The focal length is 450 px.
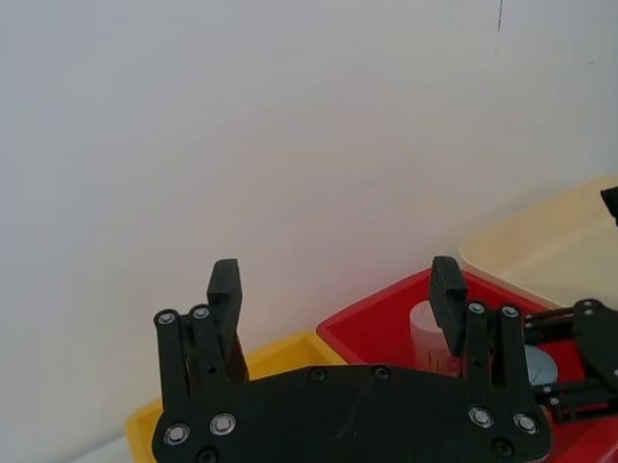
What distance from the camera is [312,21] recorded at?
0.421 metres

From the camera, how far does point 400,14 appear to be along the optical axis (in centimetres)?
46.2

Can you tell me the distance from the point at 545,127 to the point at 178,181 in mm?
516

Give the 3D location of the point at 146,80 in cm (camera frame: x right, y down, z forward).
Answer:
(-13.2, -12.3, 36.9)

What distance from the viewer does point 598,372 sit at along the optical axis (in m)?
0.254

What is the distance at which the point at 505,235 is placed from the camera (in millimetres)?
598

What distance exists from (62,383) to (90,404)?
3.6 cm

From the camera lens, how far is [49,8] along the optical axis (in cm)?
33.1

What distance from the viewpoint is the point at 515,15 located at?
534 mm

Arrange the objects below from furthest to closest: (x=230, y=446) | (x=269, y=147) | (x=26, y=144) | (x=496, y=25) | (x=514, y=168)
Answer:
1. (x=514, y=168)
2. (x=496, y=25)
3. (x=269, y=147)
4. (x=26, y=144)
5. (x=230, y=446)

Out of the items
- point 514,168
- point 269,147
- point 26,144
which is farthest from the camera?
point 514,168

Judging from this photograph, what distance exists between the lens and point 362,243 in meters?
0.524

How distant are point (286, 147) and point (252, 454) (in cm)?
36.9

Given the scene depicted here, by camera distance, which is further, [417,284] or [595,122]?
[595,122]

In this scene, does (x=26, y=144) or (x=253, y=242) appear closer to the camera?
(x=26, y=144)

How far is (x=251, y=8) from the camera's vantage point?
0.393 metres

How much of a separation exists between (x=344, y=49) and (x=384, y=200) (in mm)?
173

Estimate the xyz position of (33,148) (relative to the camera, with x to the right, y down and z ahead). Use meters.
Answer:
(-0.205, -0.062, 0.342)

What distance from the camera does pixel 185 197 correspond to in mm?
410

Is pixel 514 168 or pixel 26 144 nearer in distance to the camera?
pixel 26 144

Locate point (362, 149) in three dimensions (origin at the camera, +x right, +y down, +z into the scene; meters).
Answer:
(0.058, -0.089, 0.488)

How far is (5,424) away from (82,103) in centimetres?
28.5
